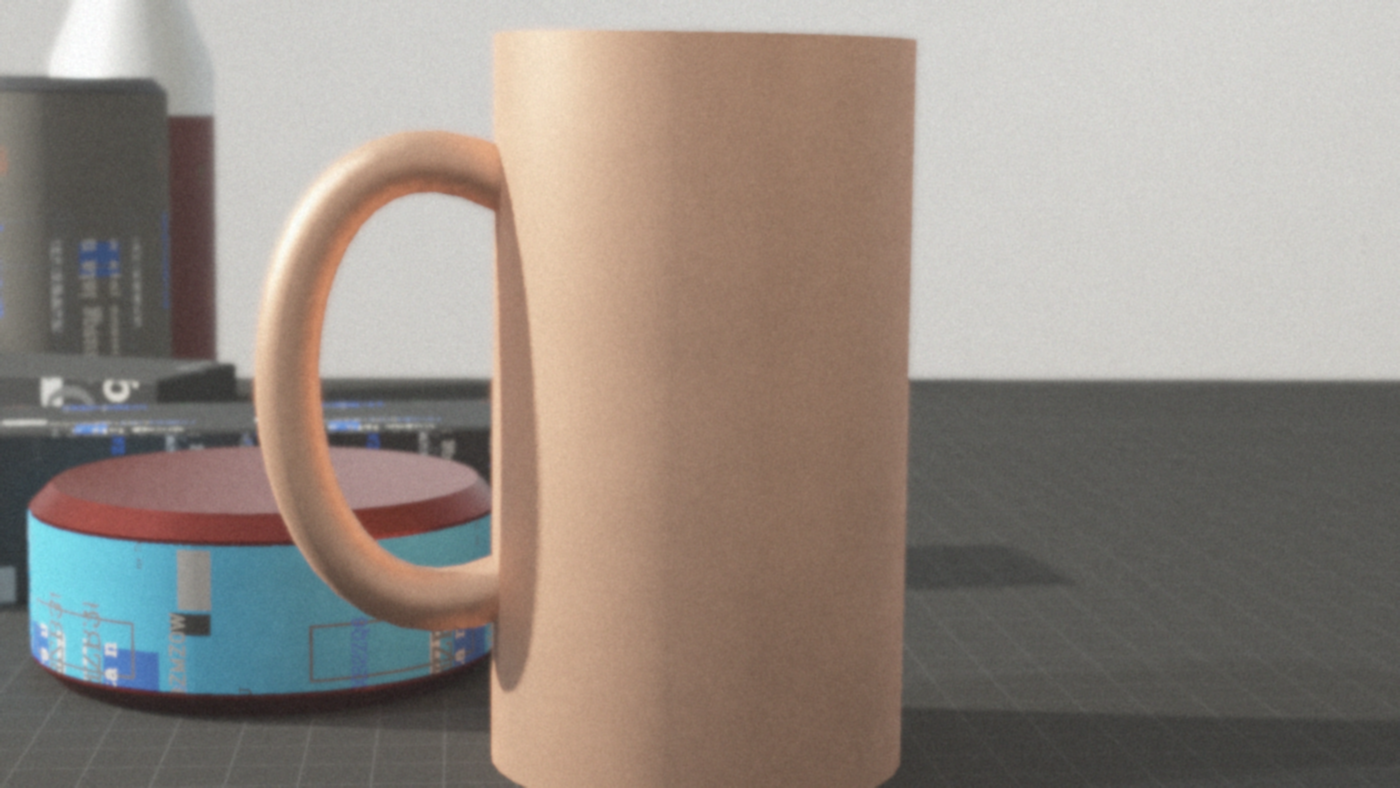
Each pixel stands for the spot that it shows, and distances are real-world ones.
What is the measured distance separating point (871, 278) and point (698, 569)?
0.050 meters

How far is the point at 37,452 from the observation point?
479 millimetres

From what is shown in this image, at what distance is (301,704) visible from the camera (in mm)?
397

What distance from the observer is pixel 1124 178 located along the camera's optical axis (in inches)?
107.24

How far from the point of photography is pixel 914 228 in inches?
111.37

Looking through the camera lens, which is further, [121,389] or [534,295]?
[121,389]

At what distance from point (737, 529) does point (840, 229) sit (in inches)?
1.83

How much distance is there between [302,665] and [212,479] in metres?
0.050

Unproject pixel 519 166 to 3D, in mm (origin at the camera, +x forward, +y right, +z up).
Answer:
(350, -27, 34)

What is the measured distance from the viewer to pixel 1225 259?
8.822 ft

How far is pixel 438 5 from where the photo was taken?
304.5 cm

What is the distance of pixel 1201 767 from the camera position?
375 mm

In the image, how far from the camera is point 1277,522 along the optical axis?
1.969ft

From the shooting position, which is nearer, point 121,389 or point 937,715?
point 937,715

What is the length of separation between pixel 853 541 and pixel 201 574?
114mm

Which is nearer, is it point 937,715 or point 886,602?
point 886,602

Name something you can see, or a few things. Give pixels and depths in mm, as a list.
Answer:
- mug [656, 403]: 340 mm

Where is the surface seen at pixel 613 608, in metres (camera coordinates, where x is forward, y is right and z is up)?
(0.345, -0.013, -0.032)
